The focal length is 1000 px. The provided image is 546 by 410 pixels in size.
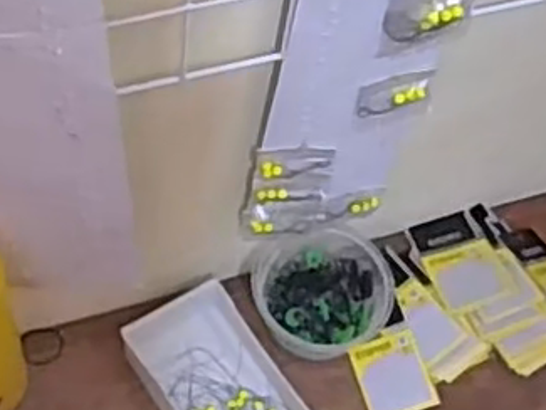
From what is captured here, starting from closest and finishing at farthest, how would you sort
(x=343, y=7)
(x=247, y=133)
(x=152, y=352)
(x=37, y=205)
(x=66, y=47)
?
(x=66, y=47)
(x=343, y=7)
(x=37, y=205)
(x=247, y=133)
(x=152, y=352)

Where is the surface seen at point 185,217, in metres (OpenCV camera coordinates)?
(-0.061, 0.009, 0.698)

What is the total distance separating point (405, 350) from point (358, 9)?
32.7 cm

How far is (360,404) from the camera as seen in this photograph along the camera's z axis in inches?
29.55

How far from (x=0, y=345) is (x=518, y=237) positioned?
0.424 metres

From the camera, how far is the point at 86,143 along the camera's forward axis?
516 millimetres

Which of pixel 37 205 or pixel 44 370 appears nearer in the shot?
pixel 37 205

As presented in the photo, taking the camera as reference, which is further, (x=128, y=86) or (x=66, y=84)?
(x=128, y=86)

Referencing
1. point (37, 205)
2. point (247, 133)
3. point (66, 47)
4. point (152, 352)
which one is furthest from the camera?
point (152, 352)

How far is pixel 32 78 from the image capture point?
1.516 ft

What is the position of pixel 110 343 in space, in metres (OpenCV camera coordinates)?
(-0.122, 0.104, 0.752)

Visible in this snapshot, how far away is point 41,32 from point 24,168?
11.2 centimetres

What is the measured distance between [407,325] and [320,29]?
31.8 cm

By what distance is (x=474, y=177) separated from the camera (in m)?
0.820

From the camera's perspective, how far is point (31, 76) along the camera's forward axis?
0.461 metres

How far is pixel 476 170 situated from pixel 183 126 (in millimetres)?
289

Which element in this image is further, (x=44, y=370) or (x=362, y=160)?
(x=44, y=370)

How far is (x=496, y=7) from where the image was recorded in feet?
1.923

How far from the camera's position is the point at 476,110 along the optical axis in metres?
0.721

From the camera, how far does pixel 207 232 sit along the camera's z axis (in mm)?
727

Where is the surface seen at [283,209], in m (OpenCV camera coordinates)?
(0.007, 0.003, 0.674)

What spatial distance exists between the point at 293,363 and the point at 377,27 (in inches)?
12.47

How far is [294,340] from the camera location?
0.741 m
